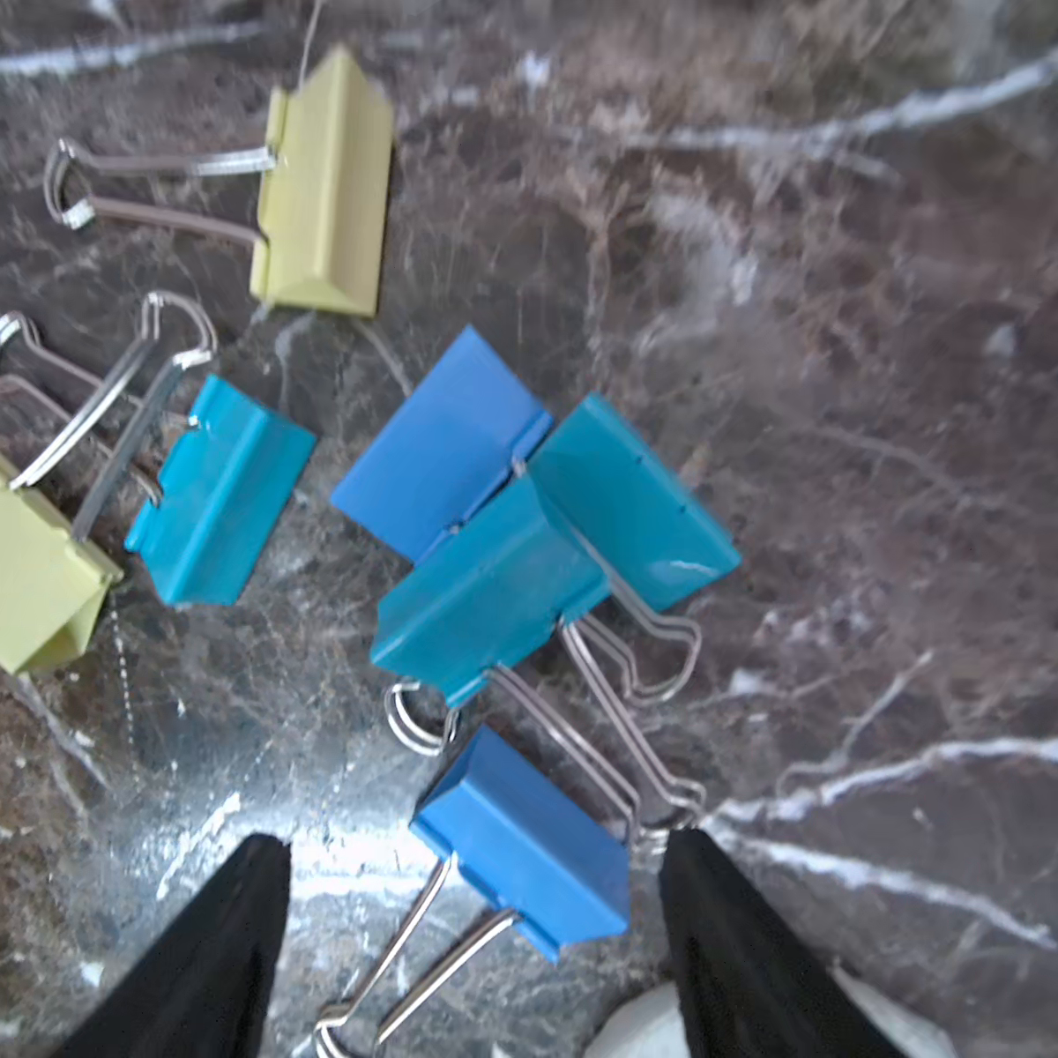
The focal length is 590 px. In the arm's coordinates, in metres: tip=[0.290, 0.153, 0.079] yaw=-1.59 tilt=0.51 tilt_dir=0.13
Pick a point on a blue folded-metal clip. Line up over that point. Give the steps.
Blue folded-metal clip: pixel (533, 852)
Spot straight below the gripper: (487, 752)
Gap right in the image ≈ 0.011 m
Gap up in the image ≈ -0.020 m
Image right, in the arm's axes = (cos(yaw), sin(yaw)) = (cos(-1.59), sin(-1.59)) = (-0.019, -1.000)
Image up, in the arm's axes = (-sin(yaw), cos(yaw)) = (1.000, -0.019)
Move = gap right * image right + gap up * image up = 0.011 * (-0.019, -1.000) + (-0.020) * (1.000, -0.019) = (-0.020, -0.011) m
New position = tip + move = (0.290, 0.153) + (-0.020, -0.011) = (0.270, 0.142) m
Length of the move = sqrt((-0.020)^2 + (-0.011)^2) = 0.023 m
Lined up before moving (within 0.02 m)? 0.023 >= 0.02, so no
